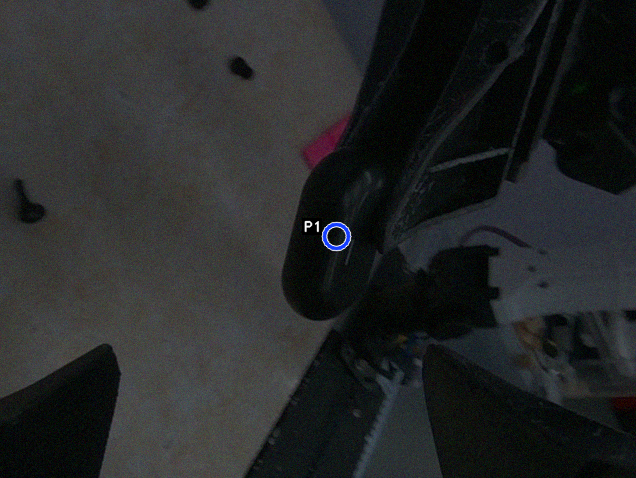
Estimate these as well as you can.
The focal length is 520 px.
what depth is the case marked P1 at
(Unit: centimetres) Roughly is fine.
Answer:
18 centimeters
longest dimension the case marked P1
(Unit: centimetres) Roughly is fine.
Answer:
6 centimeters
